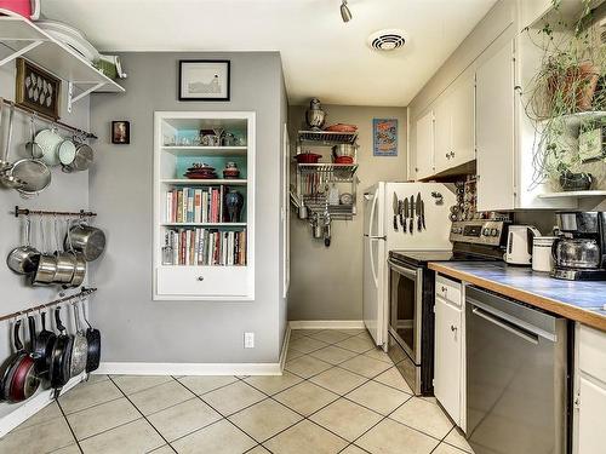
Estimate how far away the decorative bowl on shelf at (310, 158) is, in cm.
331.4
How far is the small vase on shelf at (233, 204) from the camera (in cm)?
246.1
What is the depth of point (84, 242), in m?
2.264
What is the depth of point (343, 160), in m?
3.350
